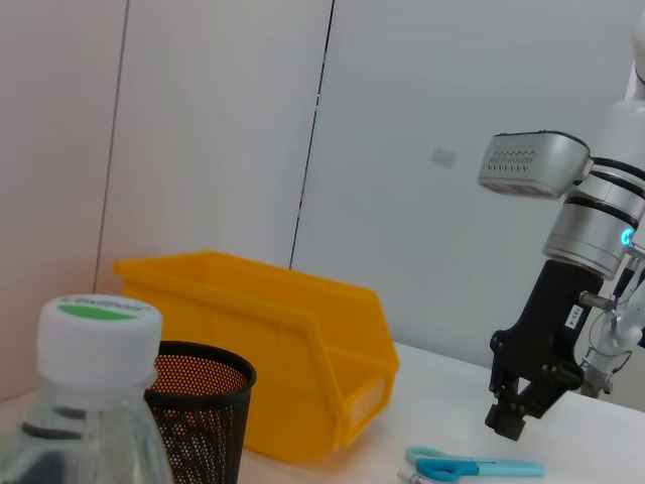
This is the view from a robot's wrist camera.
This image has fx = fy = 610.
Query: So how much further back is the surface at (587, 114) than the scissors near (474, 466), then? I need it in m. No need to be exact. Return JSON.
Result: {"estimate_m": 0.27}
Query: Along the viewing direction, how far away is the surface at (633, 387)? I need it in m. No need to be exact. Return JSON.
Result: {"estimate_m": 2.19}
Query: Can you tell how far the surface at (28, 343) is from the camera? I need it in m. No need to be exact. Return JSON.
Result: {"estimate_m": 0.50}
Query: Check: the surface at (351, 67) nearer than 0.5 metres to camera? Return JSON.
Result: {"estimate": false}
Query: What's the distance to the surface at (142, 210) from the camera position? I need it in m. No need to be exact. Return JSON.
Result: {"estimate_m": 0.60}
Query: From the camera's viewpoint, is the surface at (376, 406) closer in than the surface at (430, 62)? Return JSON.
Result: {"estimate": true}
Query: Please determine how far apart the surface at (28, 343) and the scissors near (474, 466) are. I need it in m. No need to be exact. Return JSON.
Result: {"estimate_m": 0.37}
